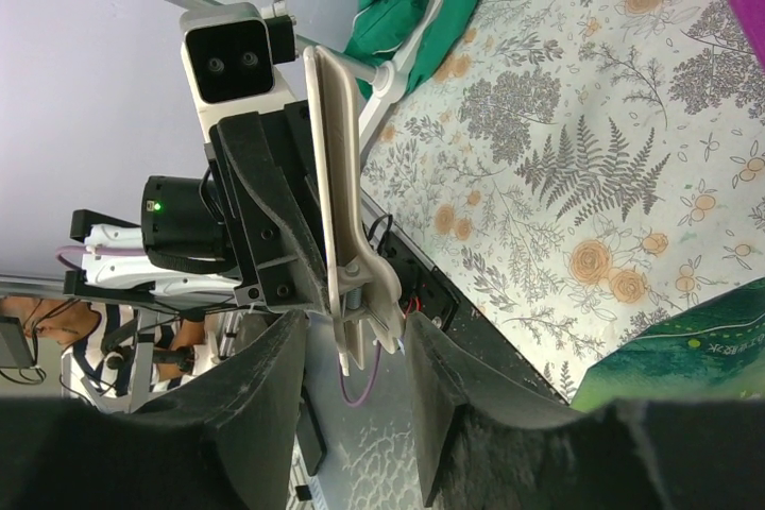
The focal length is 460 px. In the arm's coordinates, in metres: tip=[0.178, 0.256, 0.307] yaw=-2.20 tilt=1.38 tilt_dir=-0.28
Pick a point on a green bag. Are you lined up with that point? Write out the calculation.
Green bag: pixel (723, 353)
Going straight down, the gripper lands at: (653, 343)
Gap right in the picture ≈ 0.025 m
Gap up in the picture ≈ -0.007 m
Picture right, in the arm's axes = (cos(yaw), sin(yaw)) = (cos(-2.20), sin(-2.20)) = (-0.589, -0.808)
Picture up, in the arm's axes = (-sin(yaw), cos(yaw)) = (0.808, -0.589)
Move = gap right · picture right + gap up · picture up = 0.025 · (-0.589, -0.808) + (-0.007) · (0.808, -0.589) = (-0.020, -0.016) m
Goal = tip + move = (0.178, 0.256) + (-0.020, -0.016) = (0.158, 0.240) m
Length of the move = √((-0.020)² + (-0.016)²) = 0.026 m
Lined up (within 0.02 m)? 0.026 ≥ 0.02, so no
